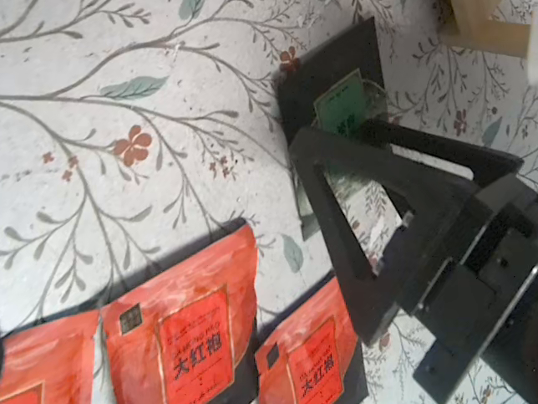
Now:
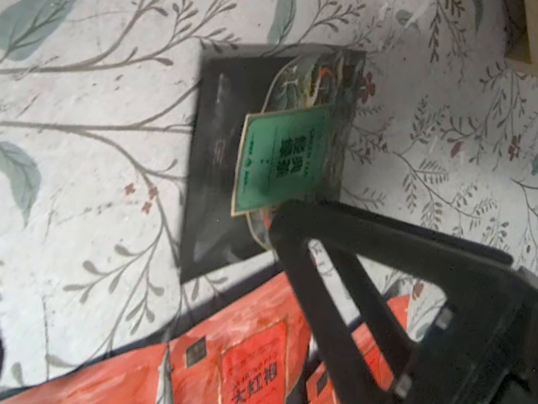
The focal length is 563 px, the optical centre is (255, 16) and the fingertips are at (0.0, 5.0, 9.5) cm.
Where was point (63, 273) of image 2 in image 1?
out of view
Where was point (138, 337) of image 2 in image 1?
[69, 305]
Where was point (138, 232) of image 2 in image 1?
[60, 200]
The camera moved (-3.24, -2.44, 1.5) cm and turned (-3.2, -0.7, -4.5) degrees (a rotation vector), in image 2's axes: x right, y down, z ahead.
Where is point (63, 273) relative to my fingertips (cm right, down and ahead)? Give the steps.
Match in image 1: out of view, so can't triangulate
Depth by eye ≈ 17.9 cm
Right of the camera ≈ -6.1 cm
Down from the camera ≈ 7.6 cm
Offset = (right, down, depth) - fingertips = (-6.1, 7.6, 17.9) - (0.0, 5.0, 9.5) = (-6.1, 2.6, 8.4) cm
Would closing now pinch that exact spot? no
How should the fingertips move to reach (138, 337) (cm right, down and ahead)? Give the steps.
Match in image 1: (69, 305)
Lens distortion: small
Corrected for the turn = (69, 305) rotated by (3.2, 0.7, 4.5) degrees = (61, 251)
Disparity in y = 251 - 337 = -86 px
Pixels from centre = 251 - 16 = 235 px
Depth = (focal length × move down - pixels from centre × move ahead) / disparity = (563 × (-2.44) - 235 × 1.5) / (-86) = (-1373.72 - 352.5) / (-86) = -1726.22 / (-86) = 20.1 cm
Right of the camera ≈ -4.2 cm
Down from the camera ≈ 10.8 cm
Offset = (right, down, depth) - fingertips = (-4.2, 10.8, 20.1) - (0.0, 5.0, 9.5) = (-4.2, 5.8, 10.6) cm
Would closing now pinch that exact spot? no
